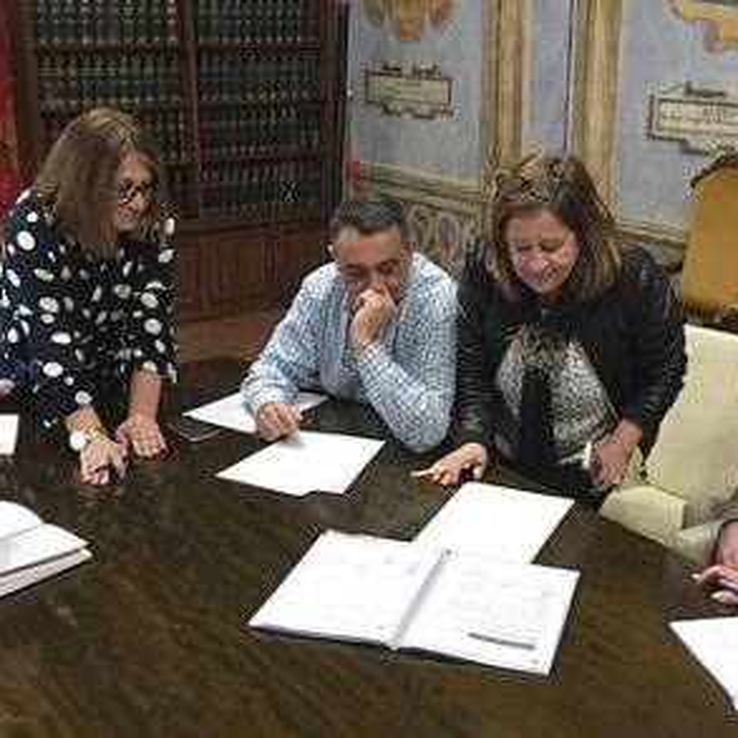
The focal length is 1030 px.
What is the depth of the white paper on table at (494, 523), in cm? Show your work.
Edge pixels: (414, 540), (574, 503)
Real span across the line of sight ≈ 27.7 cm
Span in pixels = √((574 - 414)² + (540 - 503)²) = 164 px
Depth = focal length · real span / span in pixels = 1030 · 27.7 / 164 = 174.0 cm
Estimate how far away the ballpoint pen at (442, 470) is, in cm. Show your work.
Edge pixels: (410, 473), (485, 465)
Real span across the line of sight ≈ 14.3 cm
Span in pixels = √((485 - 410)² + (473 - 465)²) = 75 px
Depth = focal length · real span / span in pixels = 1030 · 14.3 / 75 = 196.4 cm
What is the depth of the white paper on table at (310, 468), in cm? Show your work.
Edge pixels: (218, 472), (361, 472)
Real span across the line of sight ≈ 27.7 cm
Span in pixels = 361 - 218 = 143 px
Depth = focal length · real span / span in pixels = 1030 · 27.7 / 143 = 199.5 cm
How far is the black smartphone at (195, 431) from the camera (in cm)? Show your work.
Edge pixels: (166, 419), (213, 438)
Real span across the line of sight ≈ 10.8 cm
Span in pixels = √((213 - 166)² + (438 - 419)²) = 51 px
Depth = focal length · real span / span in pixels = 1030 · 10.8 / 51 = 218.1 cm
